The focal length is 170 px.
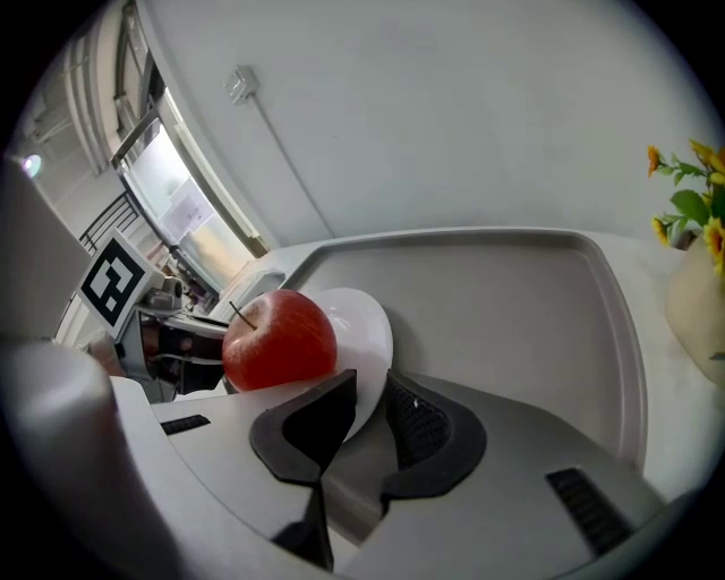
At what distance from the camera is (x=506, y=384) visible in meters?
0.079

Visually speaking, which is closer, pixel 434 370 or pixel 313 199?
pixel 434 370

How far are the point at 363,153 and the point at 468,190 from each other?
0.232 metres

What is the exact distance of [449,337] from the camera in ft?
0.387

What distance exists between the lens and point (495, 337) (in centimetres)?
10.1

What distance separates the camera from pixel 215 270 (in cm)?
233.5

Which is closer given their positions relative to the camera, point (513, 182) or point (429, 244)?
point (429, 244)

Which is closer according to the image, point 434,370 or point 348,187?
point 434,370

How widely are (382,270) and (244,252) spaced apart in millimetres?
2086

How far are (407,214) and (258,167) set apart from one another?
0.483 m

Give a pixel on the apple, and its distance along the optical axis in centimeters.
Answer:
(279, 340), 9.7 centimeters

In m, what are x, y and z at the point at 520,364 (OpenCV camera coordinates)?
(0.097, 0.050, 0.082)

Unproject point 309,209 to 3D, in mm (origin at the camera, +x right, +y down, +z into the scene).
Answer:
(-183, -239, 483)

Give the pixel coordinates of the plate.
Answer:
(363, 329)

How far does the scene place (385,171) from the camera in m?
0.326

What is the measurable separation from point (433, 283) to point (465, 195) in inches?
10.38

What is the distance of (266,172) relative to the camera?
42.4 cm

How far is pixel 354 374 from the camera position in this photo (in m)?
0.096

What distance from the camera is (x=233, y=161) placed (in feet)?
1.365
